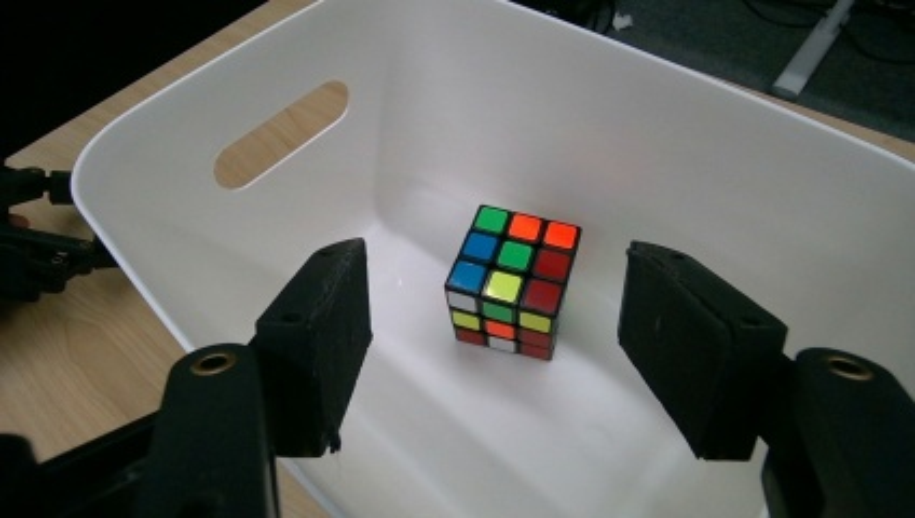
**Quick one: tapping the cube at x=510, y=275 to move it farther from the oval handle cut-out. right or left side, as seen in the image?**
left

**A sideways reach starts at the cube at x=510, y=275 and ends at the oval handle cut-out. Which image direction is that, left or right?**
left

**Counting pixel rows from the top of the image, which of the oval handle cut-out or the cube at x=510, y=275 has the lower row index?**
the oval handle cut-out

